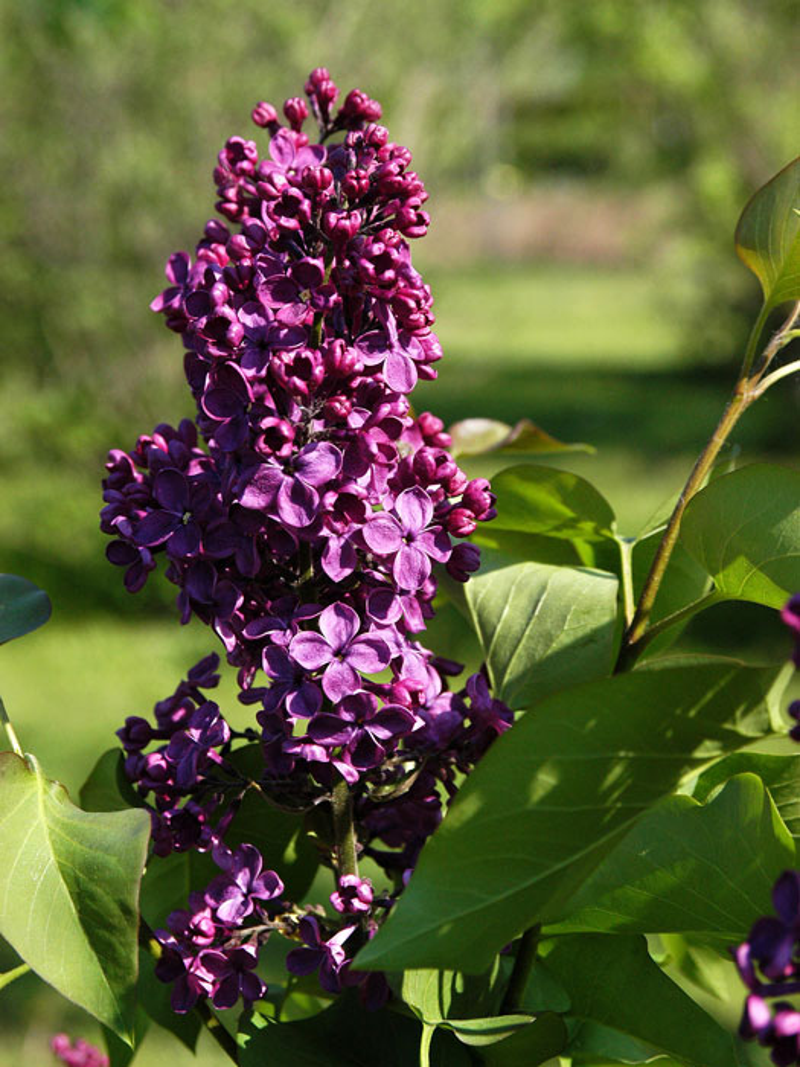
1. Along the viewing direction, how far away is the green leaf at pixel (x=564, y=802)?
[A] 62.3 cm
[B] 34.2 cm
B
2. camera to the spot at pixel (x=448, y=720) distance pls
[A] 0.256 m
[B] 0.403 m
B
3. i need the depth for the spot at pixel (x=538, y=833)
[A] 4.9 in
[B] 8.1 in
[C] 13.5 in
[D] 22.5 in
C
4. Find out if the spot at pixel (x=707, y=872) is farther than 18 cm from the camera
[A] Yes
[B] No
A
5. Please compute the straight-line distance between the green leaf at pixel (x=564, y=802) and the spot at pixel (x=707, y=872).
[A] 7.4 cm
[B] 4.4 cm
B
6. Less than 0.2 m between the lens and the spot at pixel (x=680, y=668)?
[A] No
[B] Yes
A
